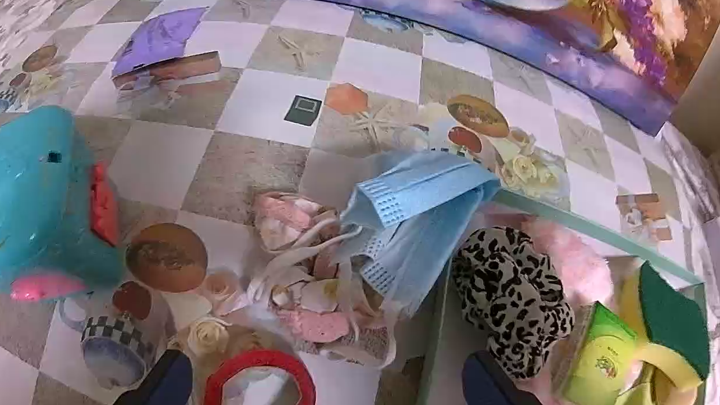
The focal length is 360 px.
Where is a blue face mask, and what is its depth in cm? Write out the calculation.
Location: (414, 212)
Edges: (357, 184), (454, 249)
Apparent size = √((454 − 357)² + (249 − 184)²) = 117 px
Real size ≈ 5.0 cm
Distance = focal length × real size / apparent size = 360 × 5.0 / 117 = 15.4 cm
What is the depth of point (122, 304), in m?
0.180
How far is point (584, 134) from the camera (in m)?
0.254
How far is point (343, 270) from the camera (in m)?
0.153
